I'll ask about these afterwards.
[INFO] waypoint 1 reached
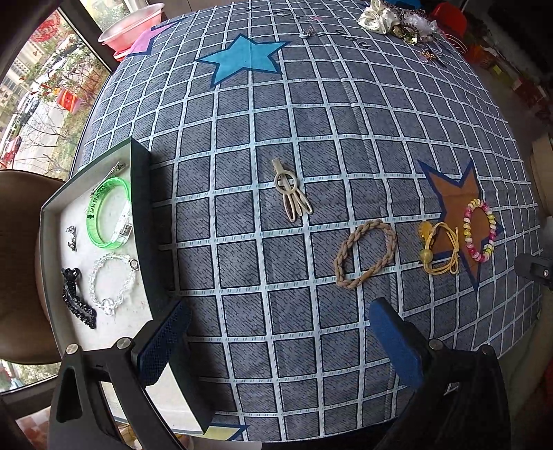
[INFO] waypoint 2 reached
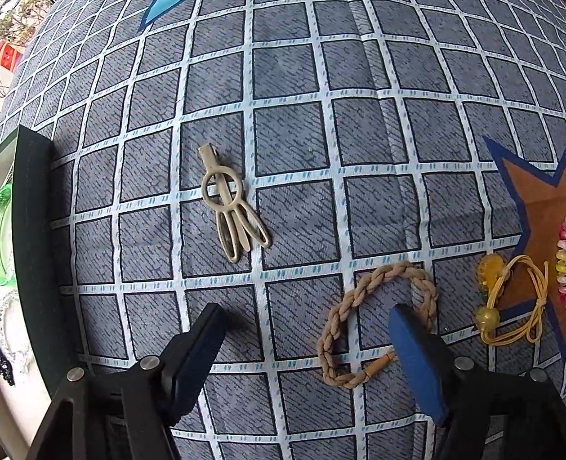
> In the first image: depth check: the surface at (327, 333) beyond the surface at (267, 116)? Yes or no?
No.
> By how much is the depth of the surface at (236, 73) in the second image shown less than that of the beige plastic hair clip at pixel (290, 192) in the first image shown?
4.0 centimetres.
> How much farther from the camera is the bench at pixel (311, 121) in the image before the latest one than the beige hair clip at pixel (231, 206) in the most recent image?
6.5 centimetres.
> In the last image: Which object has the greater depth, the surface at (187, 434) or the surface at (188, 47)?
The surface at (188, 47).
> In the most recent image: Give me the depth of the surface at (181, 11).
14.9 centimetres.
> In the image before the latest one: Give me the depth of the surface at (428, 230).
16.5 centimetres.
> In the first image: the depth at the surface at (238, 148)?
18.8 centimetres.
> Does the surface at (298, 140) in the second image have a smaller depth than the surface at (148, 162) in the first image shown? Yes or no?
Yes.
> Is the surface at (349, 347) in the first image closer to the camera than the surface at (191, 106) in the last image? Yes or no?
No.
